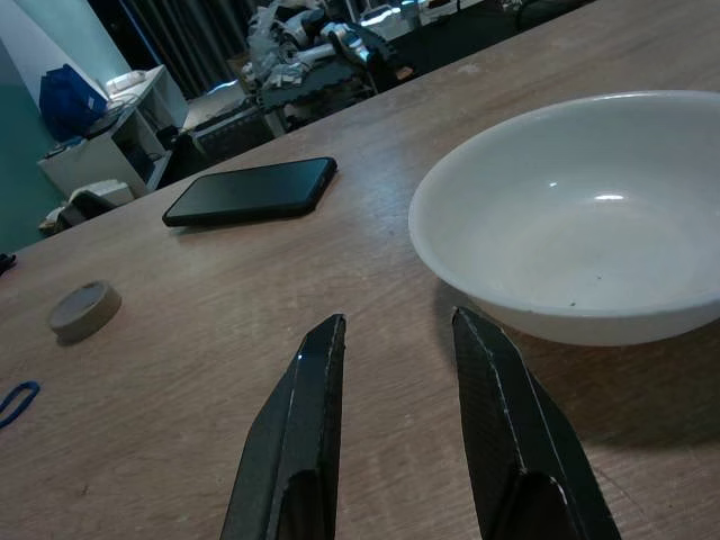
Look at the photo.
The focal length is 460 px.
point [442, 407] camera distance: 0.191 m
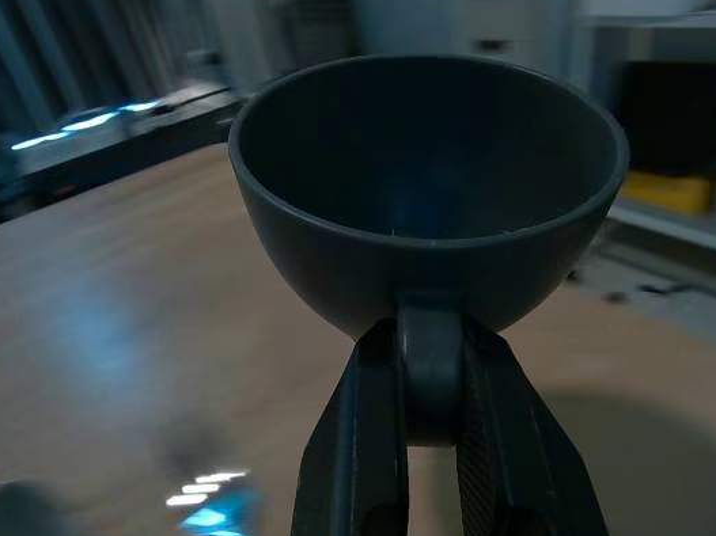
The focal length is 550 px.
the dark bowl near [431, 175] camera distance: 0.171 m
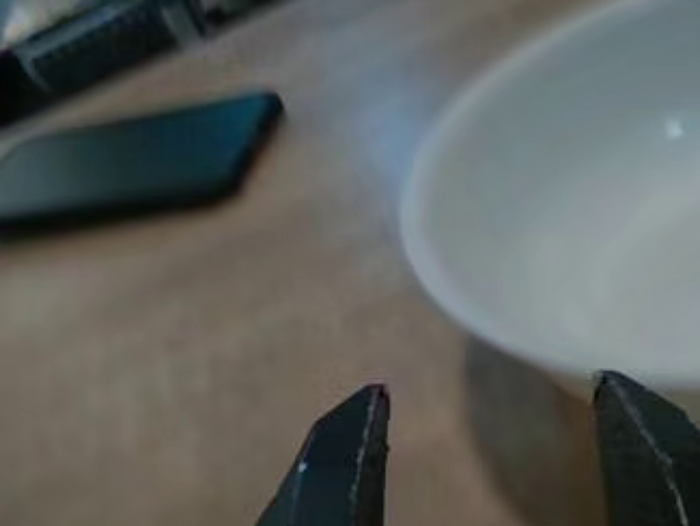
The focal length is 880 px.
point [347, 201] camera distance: 0.319 m
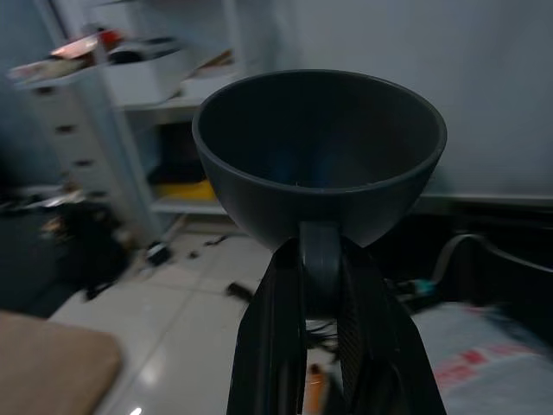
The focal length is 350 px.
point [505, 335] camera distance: 0.692 m
